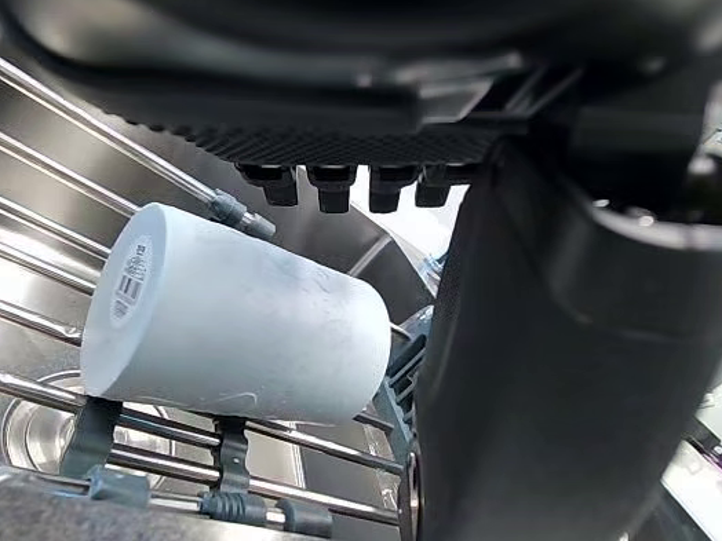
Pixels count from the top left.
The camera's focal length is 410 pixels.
Let me know the length of the cup at pixel x=233, y=324. Give it in metres. Leave out the unit.
0.125
What would you say the width of the cup at pixel x=233, y=324 is, in metres? Leave out the unit.
0.069
Distance of the cup at pixel x=233, y=324 from the lens, in metres? Leave out the unit.
0.143
